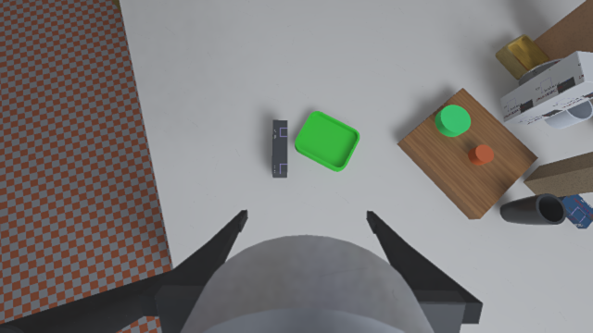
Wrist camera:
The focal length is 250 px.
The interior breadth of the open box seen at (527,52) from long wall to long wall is 6 centimeters.
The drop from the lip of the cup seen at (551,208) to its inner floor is 7 centimeters.
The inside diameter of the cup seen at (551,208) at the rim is 4 centimeters.
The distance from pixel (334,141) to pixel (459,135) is 22 centimeters.
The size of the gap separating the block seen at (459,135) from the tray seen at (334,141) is 7 centimeters.
